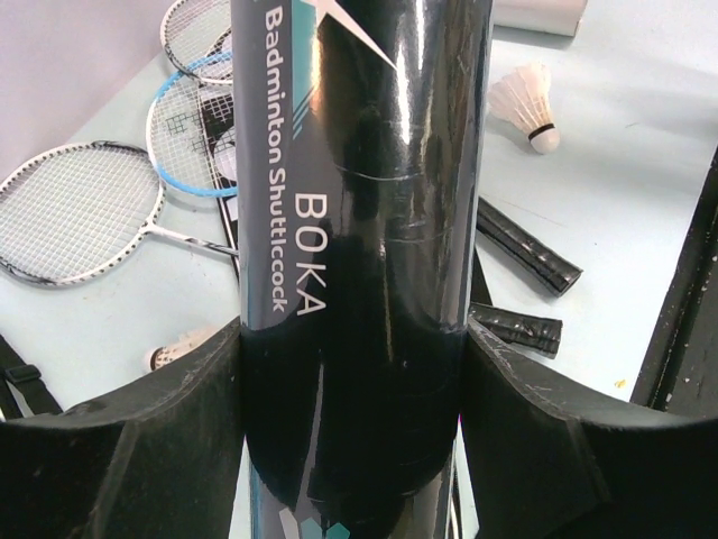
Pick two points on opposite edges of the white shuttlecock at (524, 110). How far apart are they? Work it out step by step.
Actual span ≈ 5.5 cm
Edge pixels: (493, 115), (549, 107)
Span in the image = √((549 − 493)² + (115 − 107)²) = 57 px
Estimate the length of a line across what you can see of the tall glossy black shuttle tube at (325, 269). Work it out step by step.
Actual span ≈ 5.8 cm
Edge pixels: (242, 269), (470, 269)
Span in the image = 470 − 242 = 228 px
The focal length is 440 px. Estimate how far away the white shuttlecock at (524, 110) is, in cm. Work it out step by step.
Depth = focal length × actual span / span in the image = 440 × 5.5 / 57 = 42.5 cm
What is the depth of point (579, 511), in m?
0.065
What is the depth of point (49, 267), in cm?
47.2
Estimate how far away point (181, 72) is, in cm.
56.5
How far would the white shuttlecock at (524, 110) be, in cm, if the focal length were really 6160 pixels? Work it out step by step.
Depth = focal length × actual span / span in the image = 6160 × 5.5 / 57 = 594.4 cm
